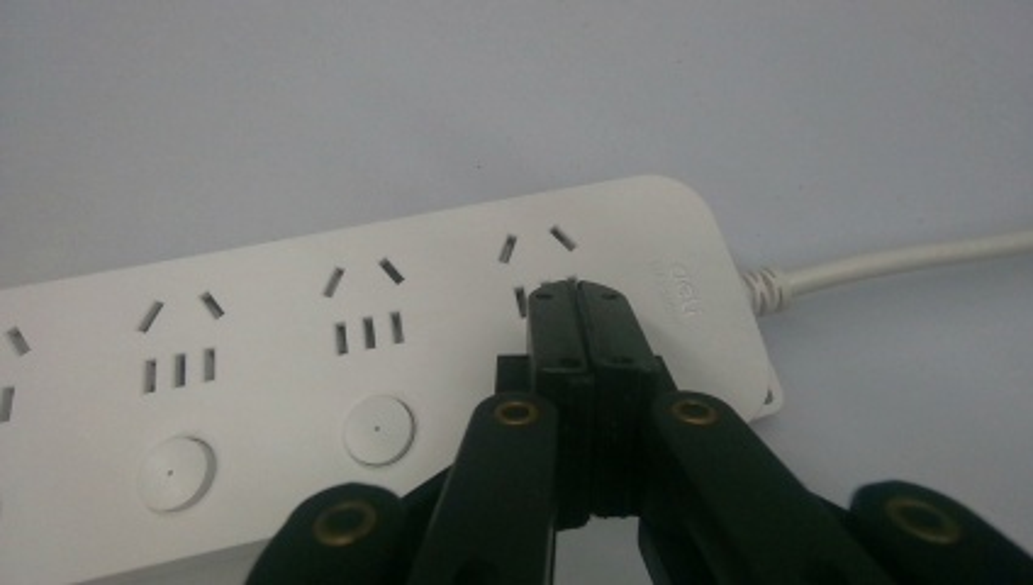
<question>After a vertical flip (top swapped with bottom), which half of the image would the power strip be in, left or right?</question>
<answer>left</answer>
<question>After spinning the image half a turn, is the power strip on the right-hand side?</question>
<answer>yes</answer>
